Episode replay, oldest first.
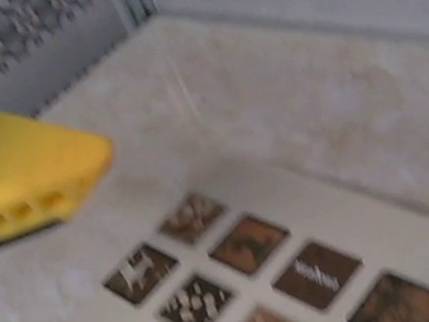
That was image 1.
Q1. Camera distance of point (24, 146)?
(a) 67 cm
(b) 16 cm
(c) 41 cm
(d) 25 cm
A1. (d)

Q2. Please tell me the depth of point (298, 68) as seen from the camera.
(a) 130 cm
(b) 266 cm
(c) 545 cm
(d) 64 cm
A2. (d)

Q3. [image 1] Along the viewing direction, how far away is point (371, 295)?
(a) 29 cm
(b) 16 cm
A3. (a)

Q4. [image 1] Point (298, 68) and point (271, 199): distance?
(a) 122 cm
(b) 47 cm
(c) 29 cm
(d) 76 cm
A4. (c)

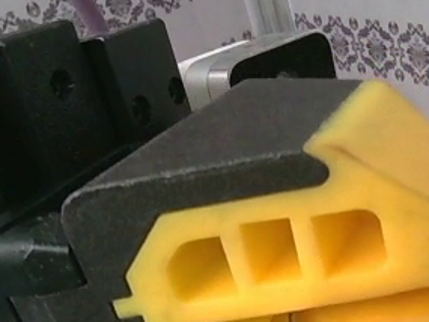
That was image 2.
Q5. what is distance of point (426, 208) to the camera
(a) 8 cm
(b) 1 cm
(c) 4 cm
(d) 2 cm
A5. (a)

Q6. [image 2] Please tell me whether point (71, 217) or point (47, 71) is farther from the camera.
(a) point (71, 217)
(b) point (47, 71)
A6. (b)

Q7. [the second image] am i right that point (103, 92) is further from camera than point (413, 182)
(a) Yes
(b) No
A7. (a)

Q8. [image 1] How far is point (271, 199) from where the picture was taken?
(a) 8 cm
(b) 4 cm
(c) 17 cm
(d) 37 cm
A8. (d)

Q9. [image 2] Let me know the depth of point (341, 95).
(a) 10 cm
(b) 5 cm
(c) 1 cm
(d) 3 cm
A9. (a)

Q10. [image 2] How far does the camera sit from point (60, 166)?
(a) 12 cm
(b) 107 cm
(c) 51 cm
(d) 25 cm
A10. (a)

